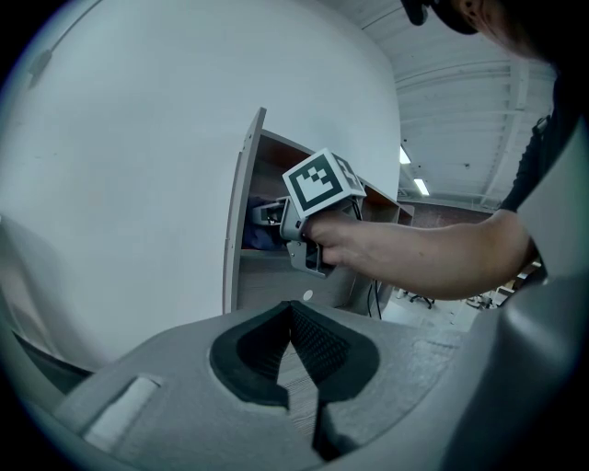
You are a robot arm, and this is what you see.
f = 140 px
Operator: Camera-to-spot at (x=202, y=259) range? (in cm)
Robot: 32.2 centimeters
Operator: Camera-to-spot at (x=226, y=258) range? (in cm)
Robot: 32.3 centimeters
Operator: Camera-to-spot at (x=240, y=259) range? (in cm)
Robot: 36.8 centimeters
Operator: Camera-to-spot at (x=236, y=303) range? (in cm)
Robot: 24.9 centimeters
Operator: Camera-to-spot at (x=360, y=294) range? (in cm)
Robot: 65.7 centimeters
